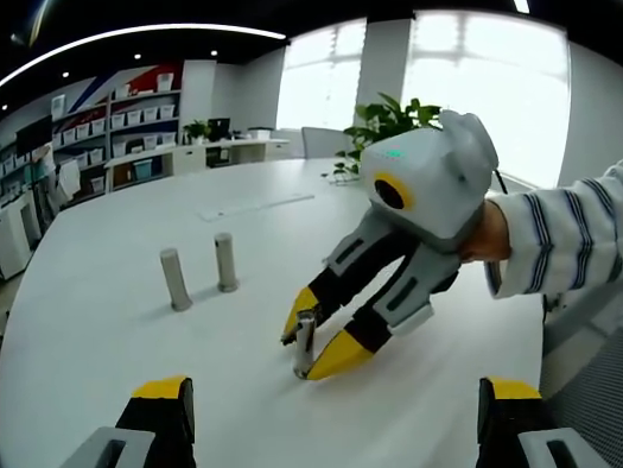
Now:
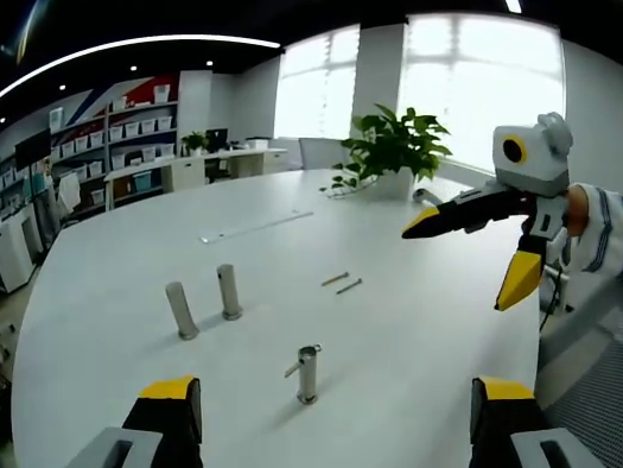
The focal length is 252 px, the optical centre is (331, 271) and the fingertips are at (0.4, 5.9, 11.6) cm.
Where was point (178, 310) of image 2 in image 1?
[173, 281]
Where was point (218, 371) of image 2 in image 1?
[212, 342]
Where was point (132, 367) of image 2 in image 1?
[123, 340]
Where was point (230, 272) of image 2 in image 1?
[228, 243]
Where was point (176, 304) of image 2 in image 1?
[170, 274]
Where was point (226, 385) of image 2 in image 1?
[217, 357]
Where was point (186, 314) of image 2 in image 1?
[181, 285]
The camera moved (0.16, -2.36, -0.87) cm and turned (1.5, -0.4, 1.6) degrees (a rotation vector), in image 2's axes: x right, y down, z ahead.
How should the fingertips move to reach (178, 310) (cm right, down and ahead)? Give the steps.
Match in image 1: (173, 281)
Lens distortion: too large to triangulate
Depth ≈ 22.5 cm
Right of the camera ≈ -15.9 cm
Down from the camera ≈ 4.0 cm
From the fingertips = (right, down, depth) - fingertips = (-15.9, 4.0, 22.5) - (0.4, 5.9, 11.6) = (-16.3, -1.9, 10.9) cm
Would the fingertips close on that exact spot? no
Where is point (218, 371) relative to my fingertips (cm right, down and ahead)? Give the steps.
Match in image 1: (212, 342)
Lens distortion: too large to triangulate
Depth ≈ 21.5 cm
Right of the camera ≈ -11.1 cm
Down from the camera ≈ 9.7 cm
From the fingertips = (right, down, depth) - fingertips = (-11.1, 9.7, 21.5) - (0.4, 5.9, 11.6) = (-11.5, 3.8, 9.9) cm
Would the fingertips close on that exact spot? no
